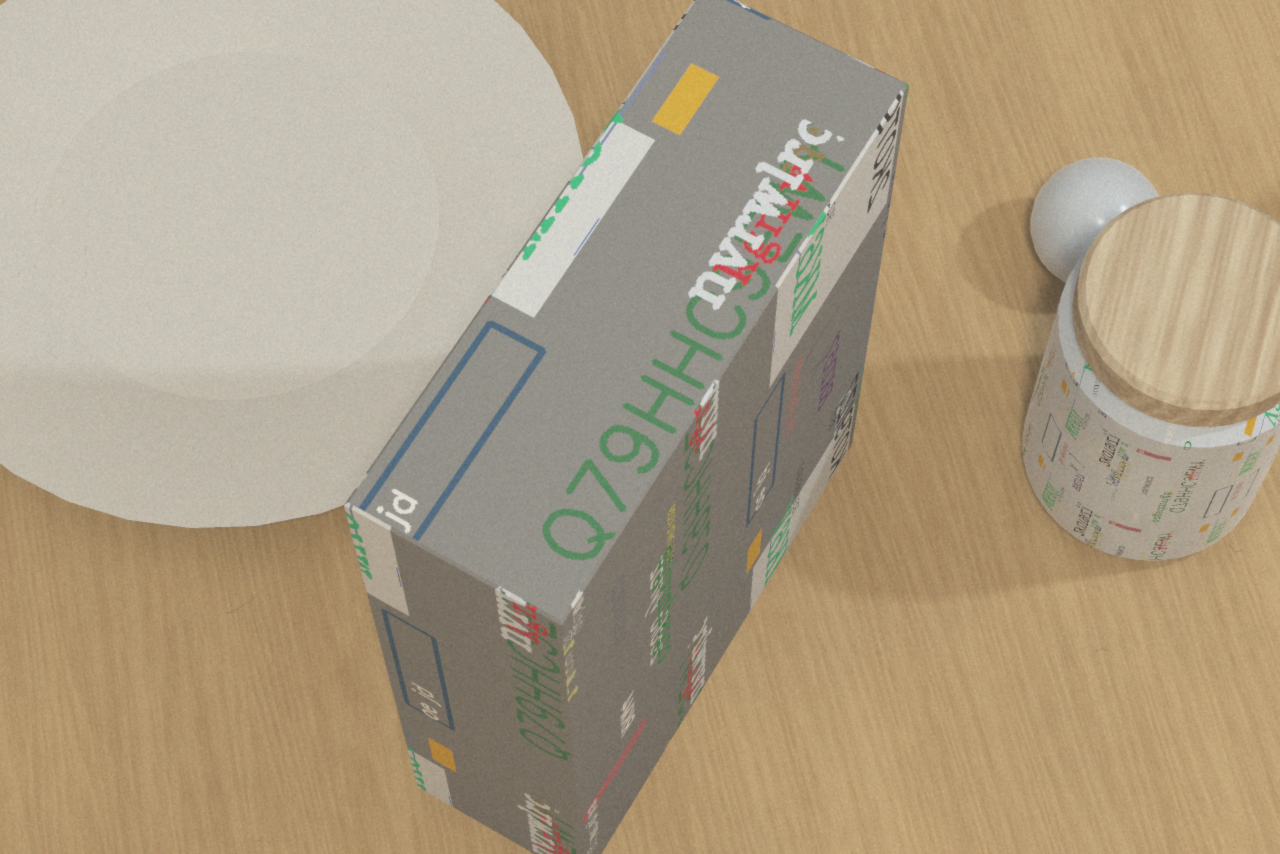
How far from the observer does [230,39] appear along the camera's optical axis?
916mm

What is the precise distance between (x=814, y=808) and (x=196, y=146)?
0.305 metres

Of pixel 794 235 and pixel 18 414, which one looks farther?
pixel 18 414

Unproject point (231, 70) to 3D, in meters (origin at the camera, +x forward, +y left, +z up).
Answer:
(0.913, 0.139, 0.121)

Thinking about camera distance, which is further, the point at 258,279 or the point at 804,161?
the point at 258,279

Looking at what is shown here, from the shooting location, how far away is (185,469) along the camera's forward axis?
0.841 metres

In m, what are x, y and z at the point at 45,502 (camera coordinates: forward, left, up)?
(0.849, 0.188, -0.024)

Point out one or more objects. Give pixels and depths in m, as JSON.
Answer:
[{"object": "jar", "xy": [1161, 379], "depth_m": 0.743}]

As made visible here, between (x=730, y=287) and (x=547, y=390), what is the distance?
0.168ft

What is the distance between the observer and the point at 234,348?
0.867 meters

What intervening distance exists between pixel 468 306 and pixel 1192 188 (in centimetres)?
24.5

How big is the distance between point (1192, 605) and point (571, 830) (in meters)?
0.215

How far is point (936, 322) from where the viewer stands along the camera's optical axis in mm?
875

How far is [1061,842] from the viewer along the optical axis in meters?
0.800

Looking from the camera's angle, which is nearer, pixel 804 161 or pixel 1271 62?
pixel 804 161

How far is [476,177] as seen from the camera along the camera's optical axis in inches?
35.00

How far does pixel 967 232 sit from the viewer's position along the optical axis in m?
0.889

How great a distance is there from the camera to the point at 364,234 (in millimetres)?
885
